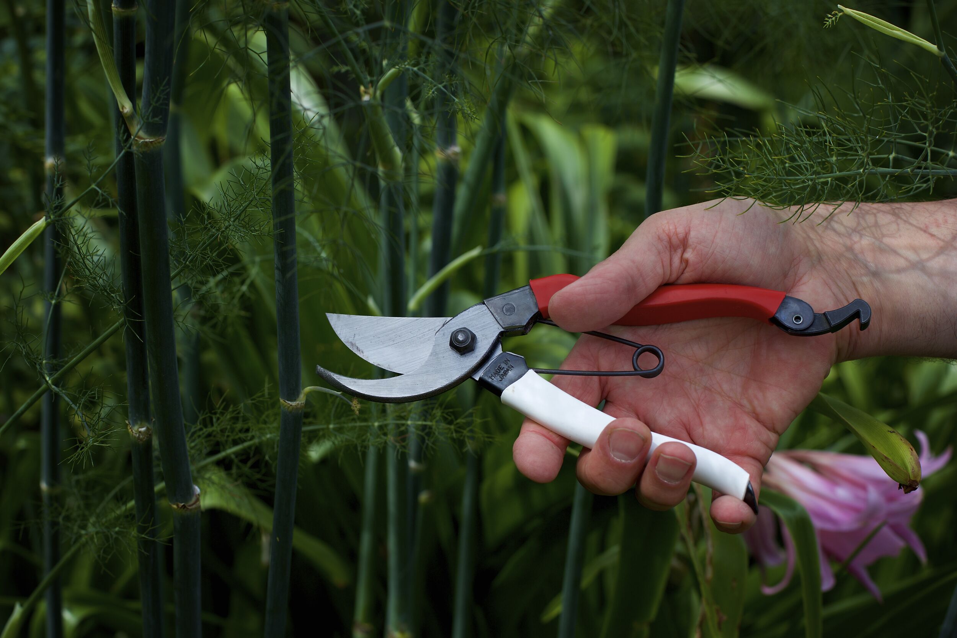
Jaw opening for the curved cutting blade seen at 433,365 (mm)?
18 mm.
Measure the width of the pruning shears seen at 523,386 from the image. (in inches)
2.3 in.
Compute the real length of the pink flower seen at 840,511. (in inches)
4.1 in.
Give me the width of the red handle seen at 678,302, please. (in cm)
1.4 cm.
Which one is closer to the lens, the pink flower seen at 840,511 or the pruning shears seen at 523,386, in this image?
The pruning shears.
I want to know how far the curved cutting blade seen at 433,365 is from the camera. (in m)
0.336 m.
